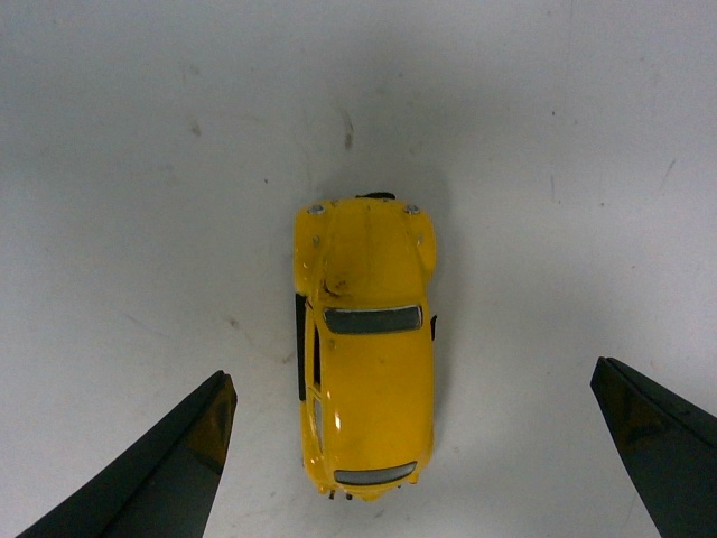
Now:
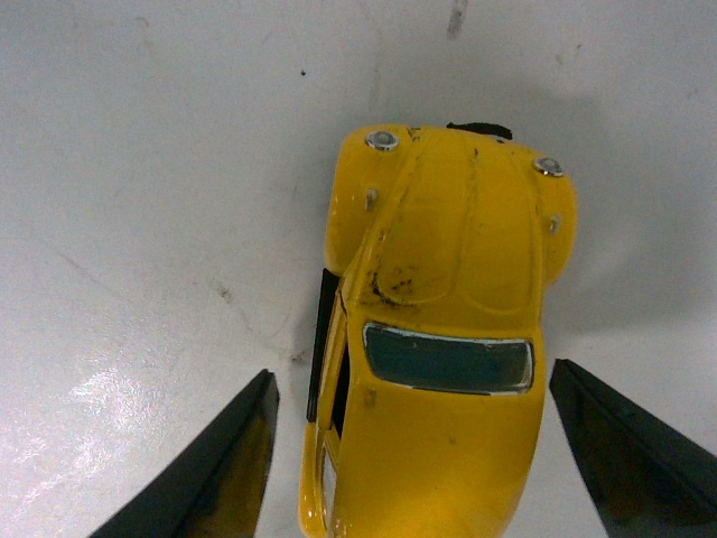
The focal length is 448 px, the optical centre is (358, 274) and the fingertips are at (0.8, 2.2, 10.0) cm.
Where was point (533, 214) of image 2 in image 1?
[406, 235]
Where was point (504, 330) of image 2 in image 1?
[403, 300]
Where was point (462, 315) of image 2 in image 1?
[377, 295]
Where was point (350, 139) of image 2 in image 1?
[298, 211]
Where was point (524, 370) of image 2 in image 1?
[417, 319]
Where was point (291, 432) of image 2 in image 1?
[291, 416]
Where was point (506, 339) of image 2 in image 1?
[405, 305]
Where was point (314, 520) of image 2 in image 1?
[317, 464]
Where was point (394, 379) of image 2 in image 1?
[344, 333]
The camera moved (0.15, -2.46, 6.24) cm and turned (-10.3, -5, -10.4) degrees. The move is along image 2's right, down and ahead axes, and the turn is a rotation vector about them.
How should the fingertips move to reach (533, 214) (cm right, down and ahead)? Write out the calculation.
Match in image 1: (406, 235)
Lens distortion: small
Corrected for the turn = (406, 235) rotated by (10.3, 5, 10.4) degrees = (462, 164)
Disparity in x = 462 - 533 = -71 px
Pixels from centre = 462 - 358 = 104 px
Depth = (focal length · move right - pixels from centre · move ahead) / disparity = (448 · 0.15 - 104 · 6.24) / (-71) = (67.2 - 648.96) / (-71) = -581.76 / (-71) = 8.2 cm
Right of the camera = (x - centre x) · depth / focal length = (533 - 358) · 8.2 / 448 = 3.2 cm
Down from the camera = (y - centre y) · depth / focal length = (214 - 274) · 8.2 / 448 = -1.1 cm
Offset = (right, down, depth) - fingertips = (3.2, -1.1, 8.2) - (0.8, 2.2, 10.0) = (2.4, -3.3, -1.8) cm
Between the fingers? no
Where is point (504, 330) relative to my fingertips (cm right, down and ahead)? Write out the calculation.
Match in image 1: (403, 300)
Lens distortion: small
Corrected for the turn = (403, 300) rotated by (10.3, 5, 10.4) degrees = (445, 231)
Disparity in y = 231 - 330 = -99 px
Pixels from centre = 231 - 274 = -43 px
Depth = (focal length · move down - pixels from centre · move ahead) / disparity = (448 · (-2.46) - (-43) · 6.24) / (-99) = (-1102.08 - (-268.32)) / (-99) = -833.76 / (-99) = 8.4 cm
Right of the camera = (x - centre x) · depth / focal length = (504 - 358) · 8.4 / 448 = 2.7 cm
Down from the camera = (y - centre y) · depth / focal length = (330 - 274) · 8.4 / 448 = 1.1 cm
Offset = (right, down, depth) - fingertips = (2.7, 1.1, 8.4) - (0.8, 2.2, 10.0) = (1.9, -1.1, -1.6) cm
Between the fingers? no
